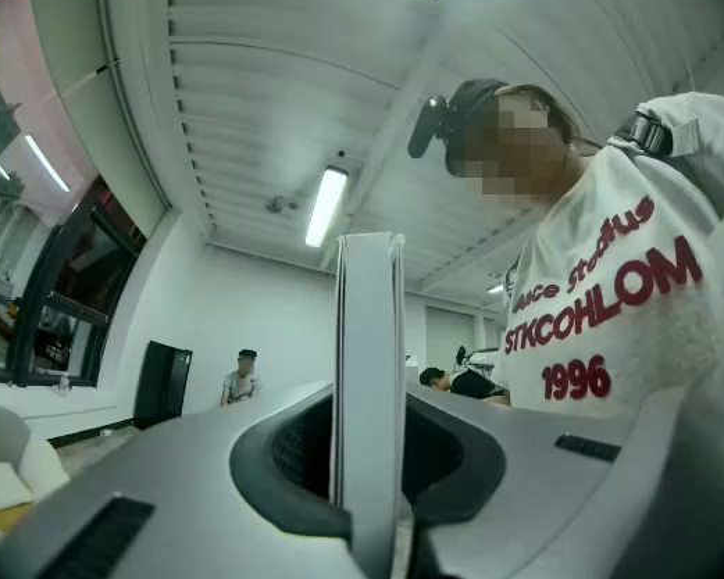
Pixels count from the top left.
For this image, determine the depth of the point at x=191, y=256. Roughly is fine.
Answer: 2.7 metres
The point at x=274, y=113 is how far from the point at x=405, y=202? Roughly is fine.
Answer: 1.6 metres
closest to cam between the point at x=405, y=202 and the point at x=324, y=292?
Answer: the point at x=405, y=202
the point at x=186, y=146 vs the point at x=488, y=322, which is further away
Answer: the point at x=488, y=322
